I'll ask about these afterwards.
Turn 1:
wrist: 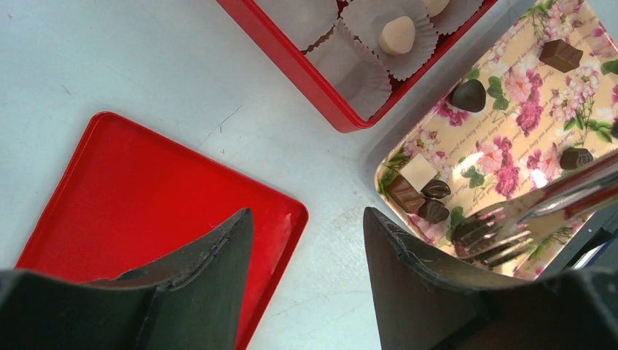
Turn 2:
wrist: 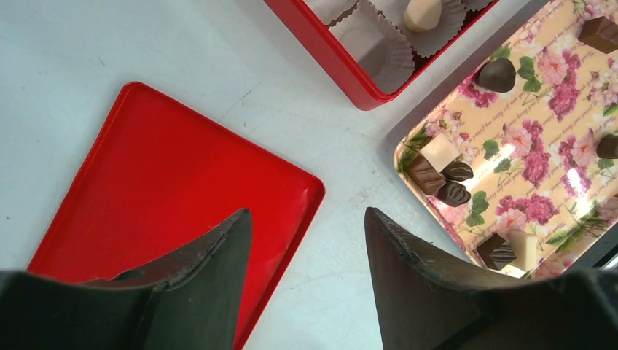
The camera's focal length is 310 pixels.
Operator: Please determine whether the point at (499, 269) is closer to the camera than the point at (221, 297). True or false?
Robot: False
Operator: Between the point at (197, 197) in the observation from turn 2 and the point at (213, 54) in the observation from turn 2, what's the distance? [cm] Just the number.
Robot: 13.1
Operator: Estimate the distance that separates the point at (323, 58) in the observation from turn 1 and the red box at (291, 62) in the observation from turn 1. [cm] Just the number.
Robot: 5.3
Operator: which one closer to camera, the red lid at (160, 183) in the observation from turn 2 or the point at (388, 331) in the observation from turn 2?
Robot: point at (388, 331) in the observation from turn 2
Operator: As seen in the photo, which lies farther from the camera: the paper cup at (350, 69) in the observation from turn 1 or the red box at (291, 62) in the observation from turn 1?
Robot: paper cup
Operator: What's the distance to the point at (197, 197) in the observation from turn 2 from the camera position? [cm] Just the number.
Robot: 28.9
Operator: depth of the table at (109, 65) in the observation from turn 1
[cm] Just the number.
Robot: 26.3
